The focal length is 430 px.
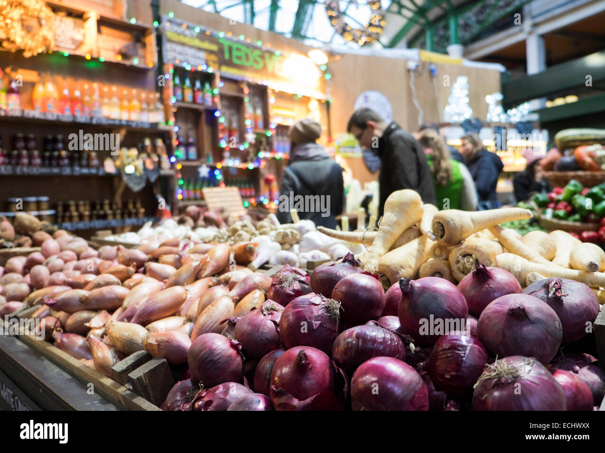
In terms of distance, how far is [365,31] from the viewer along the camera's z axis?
7.41 meters

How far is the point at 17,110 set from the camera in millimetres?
3641

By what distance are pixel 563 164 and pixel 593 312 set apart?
324 centimetres

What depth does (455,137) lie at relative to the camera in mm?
8469

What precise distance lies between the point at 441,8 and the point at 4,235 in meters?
14.3

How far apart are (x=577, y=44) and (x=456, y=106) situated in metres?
6.88

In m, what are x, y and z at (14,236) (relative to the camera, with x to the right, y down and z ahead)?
(-2.06, 0.07, 3.08)

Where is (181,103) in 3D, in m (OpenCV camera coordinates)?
(-1.44, -1.47, 5.11)

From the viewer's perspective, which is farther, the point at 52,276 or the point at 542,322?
the point at 52,276

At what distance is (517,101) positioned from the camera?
10.9m

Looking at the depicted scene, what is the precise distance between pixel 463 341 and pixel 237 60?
575 centimetres

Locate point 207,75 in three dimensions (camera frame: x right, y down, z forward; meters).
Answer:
(-1.23, -1.95, 5.52)

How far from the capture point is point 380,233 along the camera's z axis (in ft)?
4.87

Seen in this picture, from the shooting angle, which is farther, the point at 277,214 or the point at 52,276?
the point at 277,214

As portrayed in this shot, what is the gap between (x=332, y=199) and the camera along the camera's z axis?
3315 millimetres

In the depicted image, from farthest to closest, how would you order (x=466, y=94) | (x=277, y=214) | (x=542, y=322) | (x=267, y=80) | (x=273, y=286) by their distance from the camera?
1. (x=466, y=94)
2. (x=267, y=80)
3. (x=277, y=214)
4. (x=273, y=286)
5. (x=542, y=322)

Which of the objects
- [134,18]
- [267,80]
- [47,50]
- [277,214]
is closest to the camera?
[277,214]

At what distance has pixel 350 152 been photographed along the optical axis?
7.51 m

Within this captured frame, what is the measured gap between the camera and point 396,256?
1.32 metres

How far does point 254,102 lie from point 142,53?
174cm

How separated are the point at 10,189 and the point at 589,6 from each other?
40.1 ft

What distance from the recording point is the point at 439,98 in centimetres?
855
